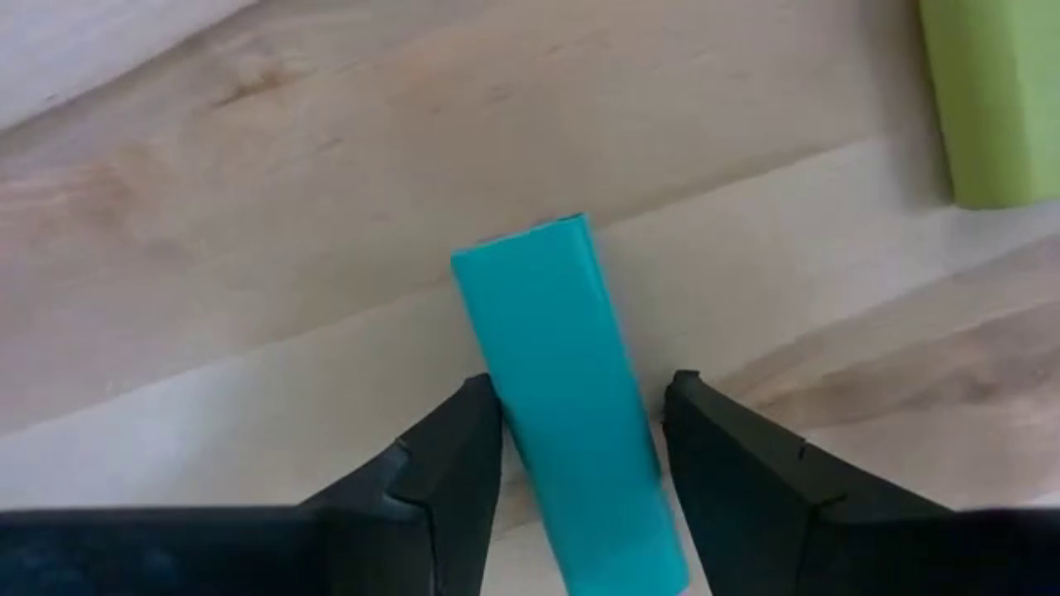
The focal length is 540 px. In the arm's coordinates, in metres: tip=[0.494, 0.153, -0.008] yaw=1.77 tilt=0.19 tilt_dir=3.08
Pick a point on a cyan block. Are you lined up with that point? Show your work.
Cyan block: pixel (572, 414)
Spot straight below the gripper: (584, 396)
Gap right in the picture ≈ -0.005 m
Gap up in the picture ≈ 0.002 m
Picture right, in the arm's axes = (cos(yaw), sin(yaw)) = (cos(1.77), sin(1.77)) = (-0.198, 0.980)
Picture up, in the arm's axes = (-sin(yaw), cos(yaw)) = (-0.980, -0.198)
Move = gap right × picture right + gap up × picture up = -0.005 × (-0.198, 0.980) + 0.002 × (-0.980, -0.198) = (-0.001, -0.005) m
Target = tip + move = (0.494, 0.153) + (-0.001, -0.005) = (0.493, 0.148) m
Distance to move = √((-0.001)² + (-0.005)²) = 0.005 m
Lined up (within 0.02 m)? 0.005 < 0.02, so yes
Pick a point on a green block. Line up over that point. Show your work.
Green block: pixel (994, 91)
Spot straight below the gripper: (584, 396)
Gap right in the picture ≈ 0.064 m
Gap up in the picture ≈ 0.056 m
Picture right, in the arm's axes = (cos(yaw), sin(yaw)) = (cos(1.77), sin(1.77)) = (-0.198, 0.980)
Picture up, in the arm's axes = (-sin(yaw), cos(yaw)) = (-0.980, -0.198)
Move = gap right × picture right + gap up × picture up = 0.064 × (-0.198, 0.980) + 0.056 × (-0.980, -0.198) = (-0.068, 0.052) m
Target = tip + move = (0.494, 0.153) + (-0.068, 0.052) = (0.426, 0.205) m
Distance to move = √((-0.068)² + 0.052²) = 0.086 m
Lined up before the move (within 0.02 m)? 0.086 ≥ 0.02, so no
